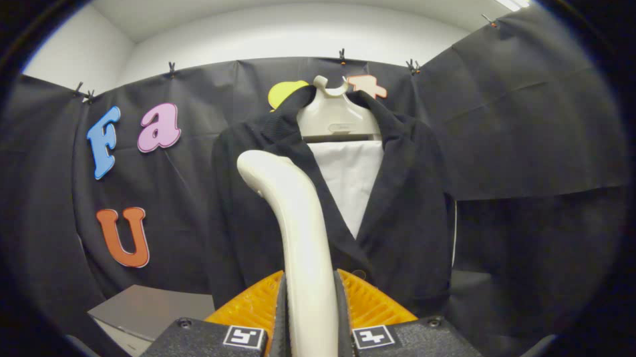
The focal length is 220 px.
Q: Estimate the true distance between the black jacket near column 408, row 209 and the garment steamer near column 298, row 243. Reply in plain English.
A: ~23.2 centimeters
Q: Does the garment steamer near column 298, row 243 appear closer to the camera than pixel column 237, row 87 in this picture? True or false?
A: True
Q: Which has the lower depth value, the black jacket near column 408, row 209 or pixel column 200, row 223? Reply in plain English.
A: The black jacket near column 408, row 209, I think.
